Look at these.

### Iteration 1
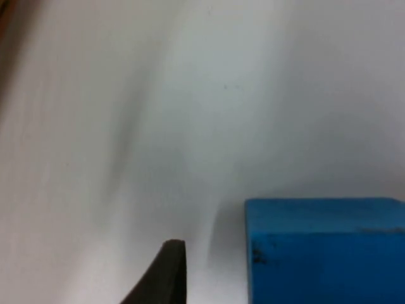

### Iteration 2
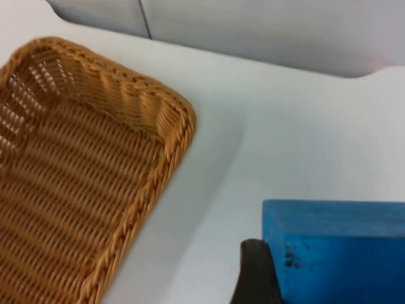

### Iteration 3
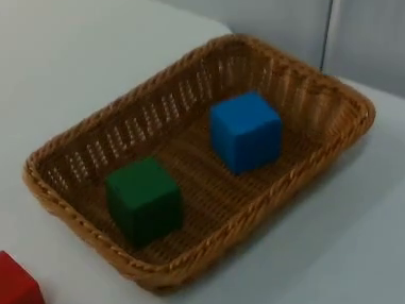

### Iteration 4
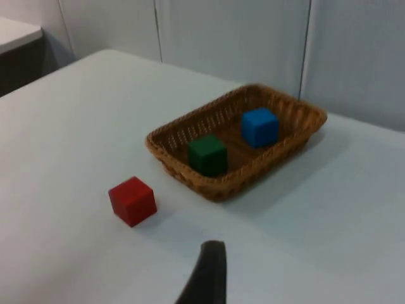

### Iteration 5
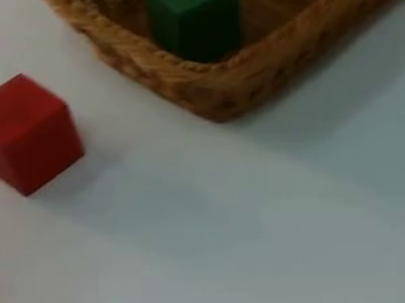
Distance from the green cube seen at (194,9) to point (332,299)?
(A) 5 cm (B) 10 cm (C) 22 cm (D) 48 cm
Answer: (C) 22 cm
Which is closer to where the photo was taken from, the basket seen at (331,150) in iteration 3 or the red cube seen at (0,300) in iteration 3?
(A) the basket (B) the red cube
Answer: (B) the red cube
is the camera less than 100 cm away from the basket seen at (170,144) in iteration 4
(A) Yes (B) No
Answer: (A) Yes
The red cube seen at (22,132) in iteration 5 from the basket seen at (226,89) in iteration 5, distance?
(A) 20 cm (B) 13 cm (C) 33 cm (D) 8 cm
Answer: (B) 13 cm
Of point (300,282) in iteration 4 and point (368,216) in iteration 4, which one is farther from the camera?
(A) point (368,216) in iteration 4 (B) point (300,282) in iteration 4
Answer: (A) point (368,216) in iteration 4
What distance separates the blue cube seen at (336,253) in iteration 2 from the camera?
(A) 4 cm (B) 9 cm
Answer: (B) 9 cm
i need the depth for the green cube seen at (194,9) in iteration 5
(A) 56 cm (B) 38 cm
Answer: (A) 56 cm
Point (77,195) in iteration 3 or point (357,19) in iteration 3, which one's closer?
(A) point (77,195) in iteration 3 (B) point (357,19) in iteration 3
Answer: (A) point (77,195) in iteration 3
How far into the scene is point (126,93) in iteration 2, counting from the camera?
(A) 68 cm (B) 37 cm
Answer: (B) 37 cm
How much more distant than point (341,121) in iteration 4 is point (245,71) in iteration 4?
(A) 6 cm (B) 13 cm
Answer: (B) 13 cm
